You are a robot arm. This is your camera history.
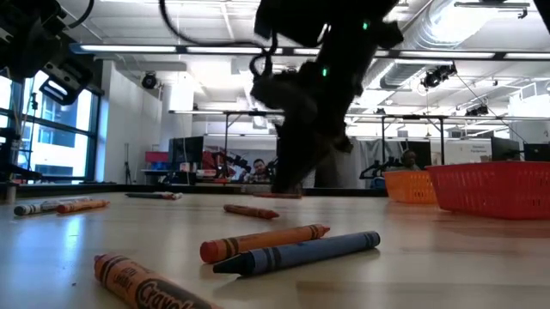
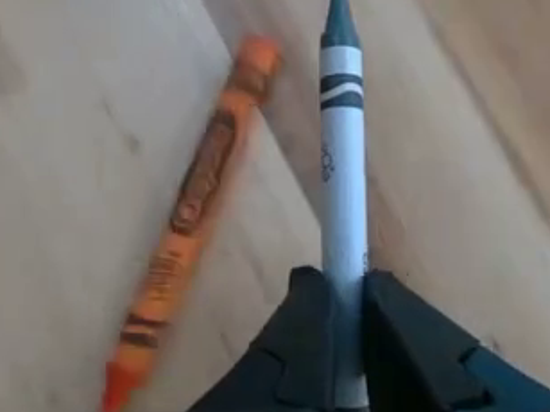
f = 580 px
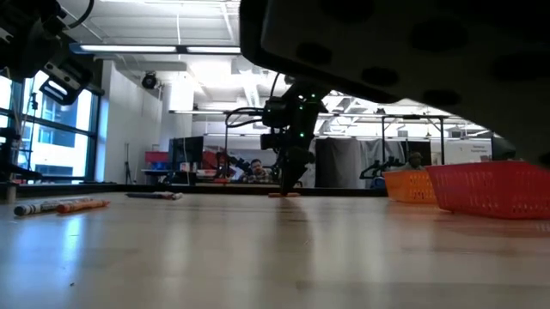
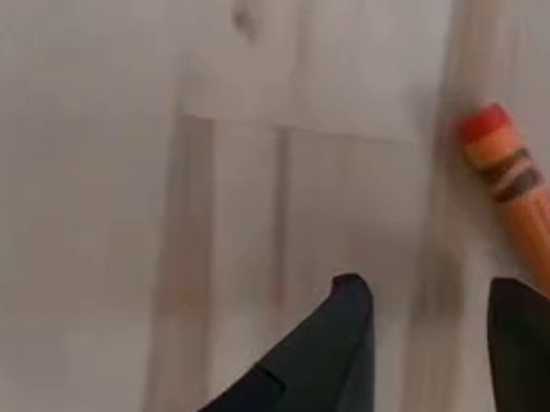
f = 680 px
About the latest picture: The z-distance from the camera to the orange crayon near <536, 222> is 0.10 m.
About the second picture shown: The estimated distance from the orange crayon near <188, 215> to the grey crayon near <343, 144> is 0.04 m.
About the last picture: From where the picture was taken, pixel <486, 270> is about 0.11 m away.
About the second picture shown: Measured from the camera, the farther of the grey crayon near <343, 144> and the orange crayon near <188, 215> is the orange crayon.
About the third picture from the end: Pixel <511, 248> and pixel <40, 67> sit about 0.12 m from each other.
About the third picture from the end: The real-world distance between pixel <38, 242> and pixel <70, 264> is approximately 0.01 m.
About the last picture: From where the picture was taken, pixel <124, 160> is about 0.11 m away.
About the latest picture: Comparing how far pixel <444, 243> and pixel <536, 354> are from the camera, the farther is pixel <444, 243>.
